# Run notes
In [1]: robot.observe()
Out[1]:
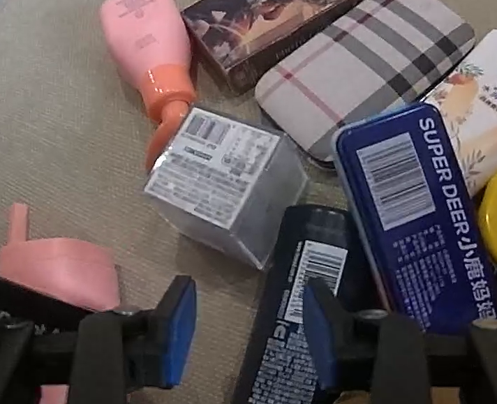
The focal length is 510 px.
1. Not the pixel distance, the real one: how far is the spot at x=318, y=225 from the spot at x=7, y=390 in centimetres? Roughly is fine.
roughly 12 centimeters
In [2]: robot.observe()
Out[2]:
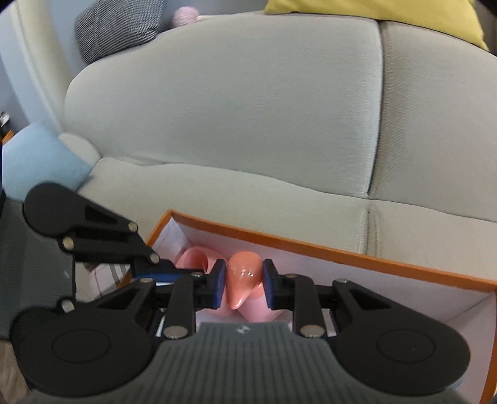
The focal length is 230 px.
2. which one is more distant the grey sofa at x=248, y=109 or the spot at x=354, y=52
the grey sofa at x=248, y=109
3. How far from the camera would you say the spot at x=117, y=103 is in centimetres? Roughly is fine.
roughly 47 centimeters
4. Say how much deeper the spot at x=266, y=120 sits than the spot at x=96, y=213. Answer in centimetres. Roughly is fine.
roughly 20 centimeters
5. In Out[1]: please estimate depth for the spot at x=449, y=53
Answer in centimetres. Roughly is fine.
roughly 20 centimeters
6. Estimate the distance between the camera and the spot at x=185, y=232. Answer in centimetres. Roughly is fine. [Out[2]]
roughly 18 centimeters
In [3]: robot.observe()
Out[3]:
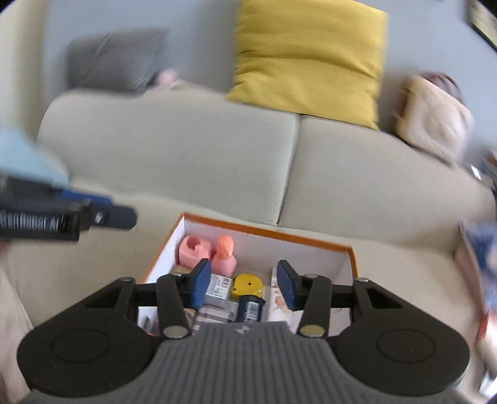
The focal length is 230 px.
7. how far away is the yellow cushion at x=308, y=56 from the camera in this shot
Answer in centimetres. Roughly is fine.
roughly 50 centimeters
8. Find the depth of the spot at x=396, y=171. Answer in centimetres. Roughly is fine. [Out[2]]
roughly 29 centimeters
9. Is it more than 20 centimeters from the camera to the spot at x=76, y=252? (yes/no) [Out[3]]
yes
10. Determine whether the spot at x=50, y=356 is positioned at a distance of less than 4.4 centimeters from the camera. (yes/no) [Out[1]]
no
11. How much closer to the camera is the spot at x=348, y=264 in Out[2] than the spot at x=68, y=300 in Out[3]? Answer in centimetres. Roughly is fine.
19 centimeters
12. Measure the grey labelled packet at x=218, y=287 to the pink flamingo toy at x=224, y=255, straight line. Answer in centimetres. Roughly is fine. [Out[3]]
roughly 6 centimeters
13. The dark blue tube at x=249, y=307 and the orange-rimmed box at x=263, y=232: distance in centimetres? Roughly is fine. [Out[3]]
roughly 13 centimeters
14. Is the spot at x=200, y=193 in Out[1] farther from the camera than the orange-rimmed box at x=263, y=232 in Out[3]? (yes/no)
no
